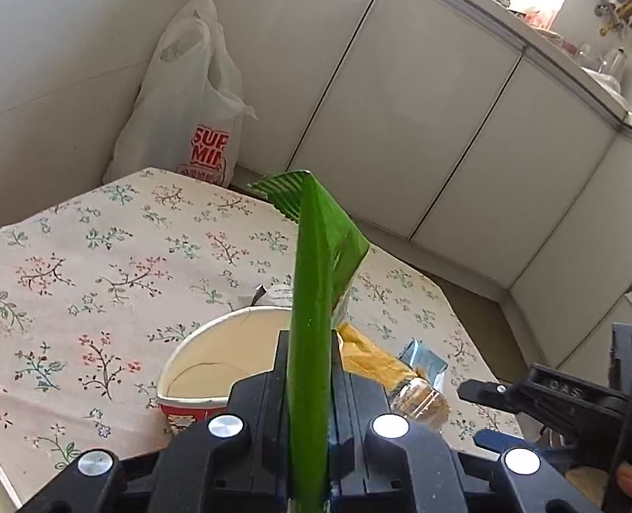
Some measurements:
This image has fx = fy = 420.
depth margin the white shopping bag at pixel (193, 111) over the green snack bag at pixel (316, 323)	750 mm.
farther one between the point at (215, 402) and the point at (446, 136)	The point at (446, 136).
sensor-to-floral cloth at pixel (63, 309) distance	304 mm.
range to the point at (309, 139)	1071 mm.
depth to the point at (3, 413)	210 mm.
